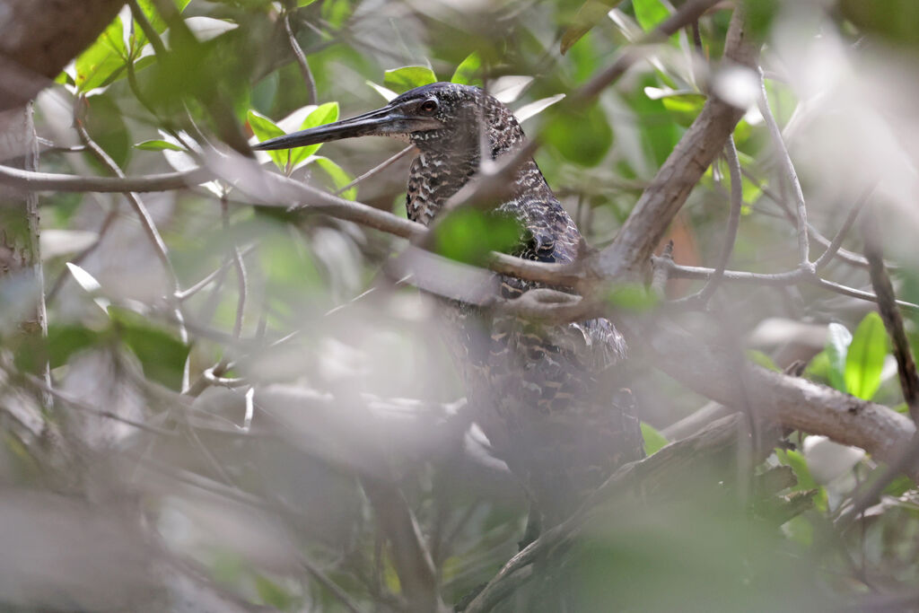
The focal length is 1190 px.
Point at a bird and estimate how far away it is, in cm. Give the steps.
Pixel: (500, 350)
Opposite edges: (415, 89), (591, 490)
Apparent size = √((591 - 415)² + (490 - 89)²) = 438 px
True size ≈ 23.0 cm
Depth = focal length · true size / apparent size = 1190 · 23.0 / 438 = 62.5 cm
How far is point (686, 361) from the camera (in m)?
0.45
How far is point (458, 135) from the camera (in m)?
0.64
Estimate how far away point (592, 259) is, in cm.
42.8
